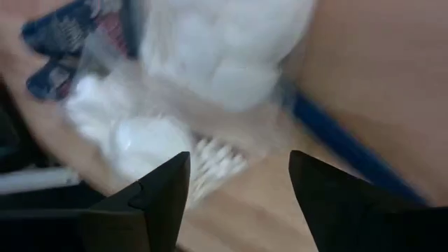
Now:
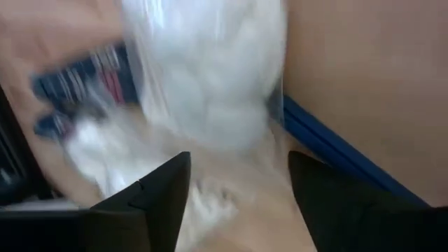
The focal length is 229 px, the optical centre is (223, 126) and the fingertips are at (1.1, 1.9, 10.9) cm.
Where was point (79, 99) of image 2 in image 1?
[78, 52]
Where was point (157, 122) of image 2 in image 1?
[160, 76]
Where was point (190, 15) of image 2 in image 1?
out of view
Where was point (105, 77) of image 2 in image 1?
[107, 25]
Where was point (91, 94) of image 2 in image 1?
[92, 48]
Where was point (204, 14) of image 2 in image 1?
out of view
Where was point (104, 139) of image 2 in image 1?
[108, 98]
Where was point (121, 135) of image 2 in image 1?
[126, 93]
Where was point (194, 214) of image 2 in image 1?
[204, 172]
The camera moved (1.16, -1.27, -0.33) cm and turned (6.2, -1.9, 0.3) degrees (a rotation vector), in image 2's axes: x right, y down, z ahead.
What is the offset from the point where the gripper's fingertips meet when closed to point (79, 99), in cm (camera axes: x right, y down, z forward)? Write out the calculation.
In image 1: (78, 52)
Lens distortion: small
With the camera's turn undone = (78, 52) rotated by (-6.2, 1.9, -0.3) degrees = (92, 80)
Shift in y = 80 − 99 = -19 px
Pixels from centre = 80 − 126 = -46 px
Depth = (focal length × move down − pixels from centre × move ahead) / shift = (229 × (-1.27) − (-46) × (-0.33)) / (-19) = (-290.83 − 15.18) / (-19) = -306.01 / (-19) = 16.1 cm
Right of the camera = (x − centre x) × depth / focal length = (79 − 223) × 16.1 / 229 = -10.1 cm
Down from the camera = (y − centre y) × depth / focal length = (99 − 126) × 16.1 / 229 = -1.9 cm
Offset = (right, down, depth) − fingertips = (-10.1, -1.9, 16.1) − (1.1, 1.9, 10.9) = (-11.2, -3.8, 5.2) cm
Would the fingertips close on that exact spot? no
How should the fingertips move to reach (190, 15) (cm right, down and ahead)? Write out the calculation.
In image 1: out of view, so can't triangulate
Depth ≈ 9.4 cm
Right of the camera = (x − centre x) × depth / focal length = (190 − 223) × 9.4 / 229 = -1.4 cm
Down from the camera = (y − centre y) × depth / focal length = (15 − 126) × 9.4 / 229 = -4.6 cm
Offset = (right, down, depth) − fingertips = (-1.4, -4.6, 9.4) − (1.1, 1.9, 10.9) = (-2.5, -6.5, -1.5) cm
Would the fingertips close on that exact spot? no
